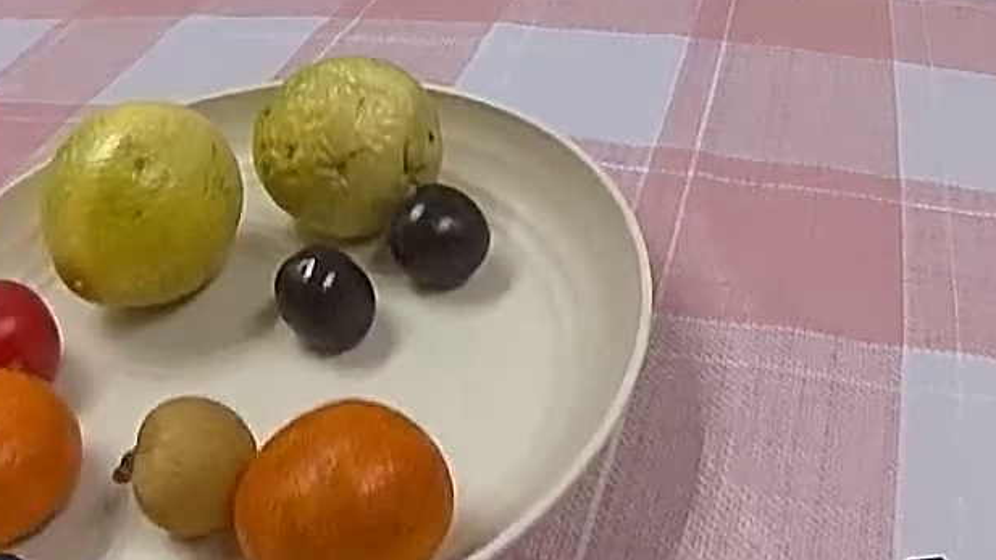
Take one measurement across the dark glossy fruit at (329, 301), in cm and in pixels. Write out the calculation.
Actual size ≈ 2.5 cm
Edge pixels: (287, 259), (363, 336)
Apparent size = √((363 - 287)² + (336 - 259)²) = 108 px
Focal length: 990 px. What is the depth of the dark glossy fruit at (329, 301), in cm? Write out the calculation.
Depth = focal length · actual size / apparent size = 990 · 2.5 / 108 = 22.9 cm
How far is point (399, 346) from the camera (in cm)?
23.8
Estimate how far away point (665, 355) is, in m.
0.231
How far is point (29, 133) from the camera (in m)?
0.357
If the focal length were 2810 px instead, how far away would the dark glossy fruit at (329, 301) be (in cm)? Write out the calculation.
Depth = focal length · actual size / apparent size = 2810 · 2.5 / 108 = 65.0 cm
